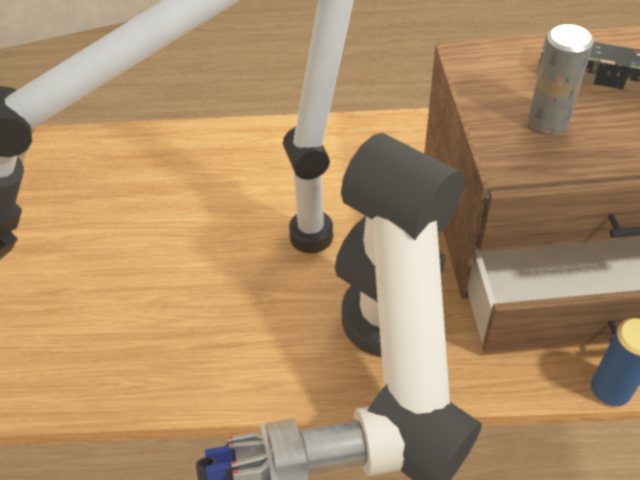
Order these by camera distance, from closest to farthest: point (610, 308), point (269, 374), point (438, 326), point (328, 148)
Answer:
point (438, 326) < point (610, 308) < point (269, 374) < point (328, 148)

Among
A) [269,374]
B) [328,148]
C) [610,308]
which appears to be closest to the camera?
[610,308]

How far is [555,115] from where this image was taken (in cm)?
89.5

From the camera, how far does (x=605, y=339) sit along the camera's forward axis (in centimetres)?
97.0

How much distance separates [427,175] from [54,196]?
0.717m

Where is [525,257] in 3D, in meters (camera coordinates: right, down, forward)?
(0.313, 0.027, 1.078)

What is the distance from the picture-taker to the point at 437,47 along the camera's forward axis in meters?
1.058

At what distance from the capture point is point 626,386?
0.877 meters

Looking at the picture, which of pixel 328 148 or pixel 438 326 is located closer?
pixel 438 326

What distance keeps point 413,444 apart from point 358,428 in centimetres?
6.4

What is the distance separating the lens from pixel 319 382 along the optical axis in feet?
3.151

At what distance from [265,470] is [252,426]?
6.41 inches

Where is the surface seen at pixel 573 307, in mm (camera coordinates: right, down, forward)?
(324, 86, 902)

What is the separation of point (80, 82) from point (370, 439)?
49.7 centimetres

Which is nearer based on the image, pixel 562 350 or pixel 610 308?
pixel 610 308

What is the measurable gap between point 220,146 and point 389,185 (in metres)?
0.563

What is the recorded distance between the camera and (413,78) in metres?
2.916

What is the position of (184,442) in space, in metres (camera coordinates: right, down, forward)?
(-0.367, 0.548, 1.914)

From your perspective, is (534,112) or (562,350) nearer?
(534,112)

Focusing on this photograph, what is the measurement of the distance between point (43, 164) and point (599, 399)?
38.81 inches

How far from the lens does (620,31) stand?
106.9 centimetres

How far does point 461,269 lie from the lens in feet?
3.364

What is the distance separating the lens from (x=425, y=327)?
0.797m
